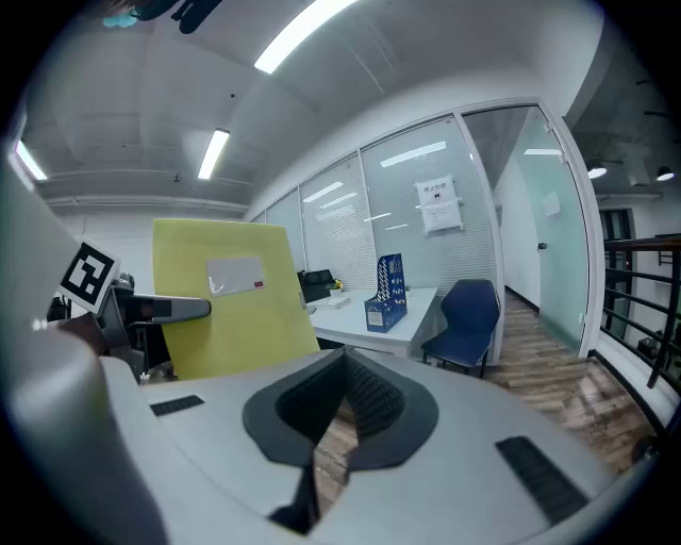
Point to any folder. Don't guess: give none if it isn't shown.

(223,310)

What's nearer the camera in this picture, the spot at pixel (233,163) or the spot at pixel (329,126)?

spot at pixel (329,126)

